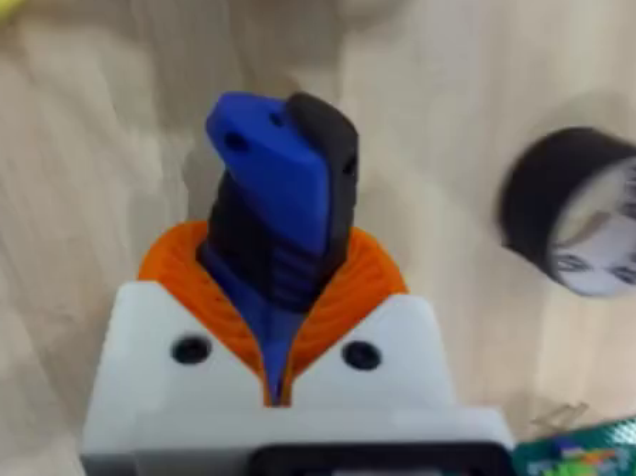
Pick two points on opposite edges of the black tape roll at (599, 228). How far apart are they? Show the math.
Physical size ≈ 8.4 cm
Edge pixels: (564, 287), (623, 139)
Apparent size = √((623 - 564)² + (287 - 139)²) = 159 px
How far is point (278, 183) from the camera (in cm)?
15.8
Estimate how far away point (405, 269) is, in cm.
31.6
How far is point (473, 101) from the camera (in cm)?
28.0
